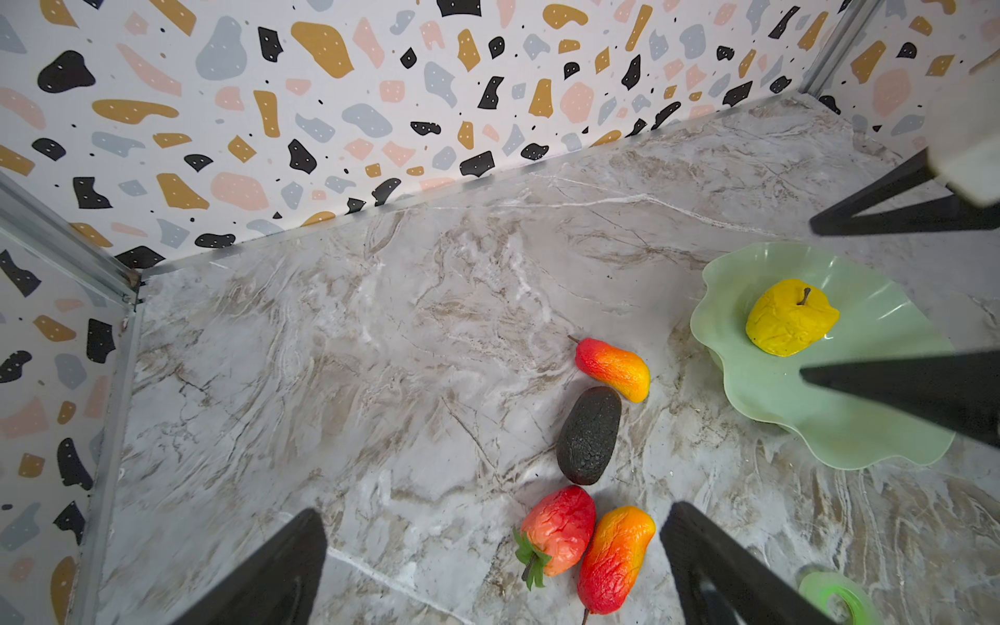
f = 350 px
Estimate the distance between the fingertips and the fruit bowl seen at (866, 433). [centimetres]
about 40.5 cm
